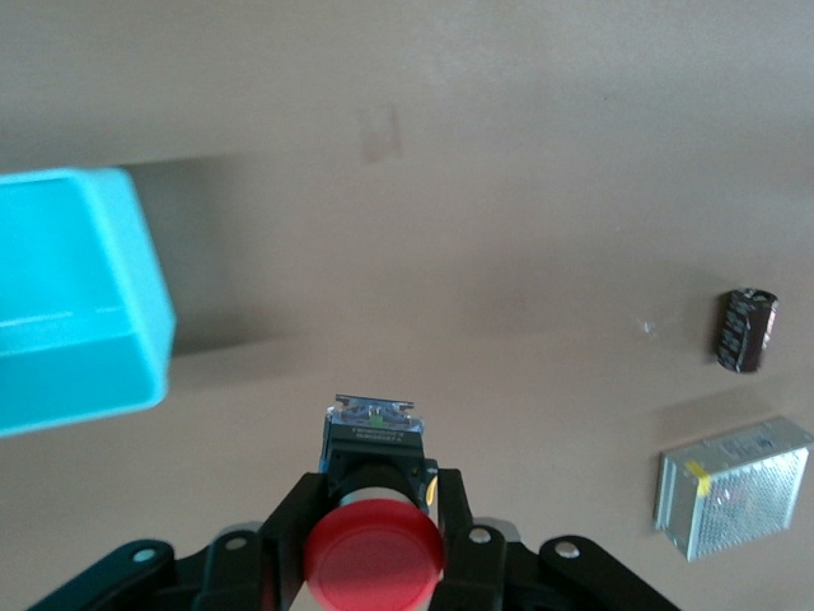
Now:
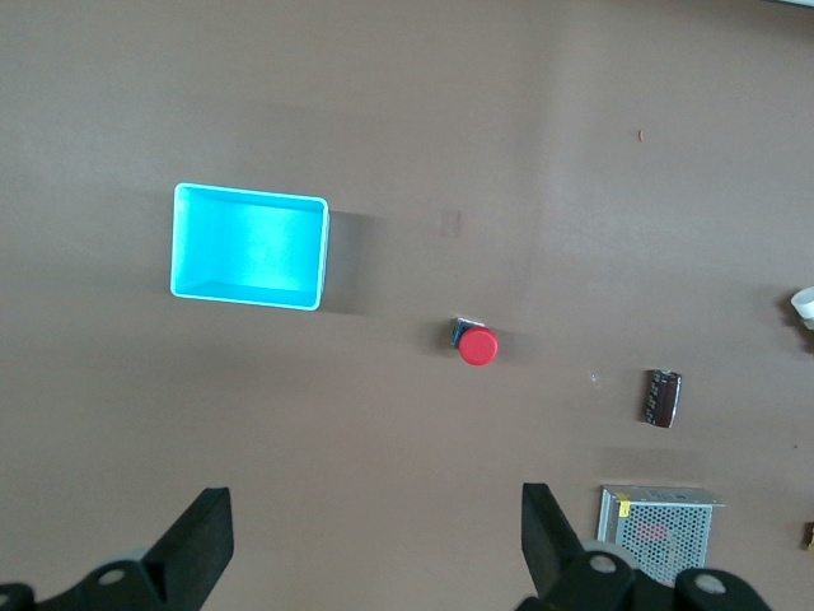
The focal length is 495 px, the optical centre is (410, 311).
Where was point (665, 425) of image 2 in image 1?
[753, 369]
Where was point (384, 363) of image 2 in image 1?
[324, 399]
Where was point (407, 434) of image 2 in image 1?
hidden
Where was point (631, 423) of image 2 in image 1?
[700, 369]
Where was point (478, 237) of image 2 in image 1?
[437, 147]
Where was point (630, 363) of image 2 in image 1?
[695, 291]
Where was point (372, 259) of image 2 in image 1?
[246, 237]
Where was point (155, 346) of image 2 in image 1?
out of view
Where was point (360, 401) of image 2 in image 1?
[302, 461]
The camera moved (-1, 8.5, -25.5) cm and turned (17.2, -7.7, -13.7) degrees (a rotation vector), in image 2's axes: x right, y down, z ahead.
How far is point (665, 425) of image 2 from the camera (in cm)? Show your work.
Same point in image 1: (753, 369)
Lens distortion: small
Without the rotation = (753, 369) rotated by (-17.2, 7.7, 13.7) degrees = (864, 660)
Shift in y = 660 - 425 = 235 px
Pixels from centre = 660 - 311 = 349 px
Depth = (focal length · move down - pixels from centre · move ahead) / shift = (495 · 8.5 - 349 · (-25.5)) / 235 = (4207.5 - (-8899.5)) / 235 = 13107 / 235 = 55.8 cm
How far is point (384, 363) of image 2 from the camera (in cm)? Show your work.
Same point in image 1: (324, 399)
Lens distortion: small
Without the rotation = (324, 399) rotated by (-17.2, 7.7, 13.7) degrees = (348, 544)
Shift in y = 544 - 363 = 181 px
Pixels from centre = 544 - 311 = 233 px
Depth = (focal length · move down - pixels from centre · move ahead) / shift = (495 · 8.5 - 233 · (-25.5)) / 181 = (4207.5 - (-5941.5)) / 181 = 10149 / 181 = 56.1 cm
